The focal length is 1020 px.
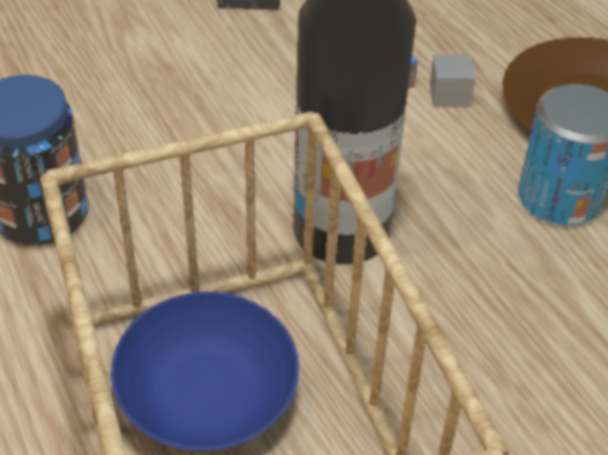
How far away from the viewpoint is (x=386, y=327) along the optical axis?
0.719m

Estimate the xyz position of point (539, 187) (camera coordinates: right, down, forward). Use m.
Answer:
(0.205, -0.036, 0.916)

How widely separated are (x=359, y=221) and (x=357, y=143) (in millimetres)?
106

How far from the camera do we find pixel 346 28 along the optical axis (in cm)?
72.4

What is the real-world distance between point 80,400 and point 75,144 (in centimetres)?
21.8

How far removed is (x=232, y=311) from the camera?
831 millimetres

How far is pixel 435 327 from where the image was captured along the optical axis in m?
0.631

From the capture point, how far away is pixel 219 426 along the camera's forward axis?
78.5cm

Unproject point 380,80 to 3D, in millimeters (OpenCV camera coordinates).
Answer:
(56, -109, 752)

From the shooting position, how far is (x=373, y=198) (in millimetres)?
847

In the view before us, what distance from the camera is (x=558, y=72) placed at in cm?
107.8

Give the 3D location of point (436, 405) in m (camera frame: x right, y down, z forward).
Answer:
(0.101, 0.136, 0.809)

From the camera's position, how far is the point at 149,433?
2.432 feet

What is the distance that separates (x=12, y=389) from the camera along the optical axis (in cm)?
80.4
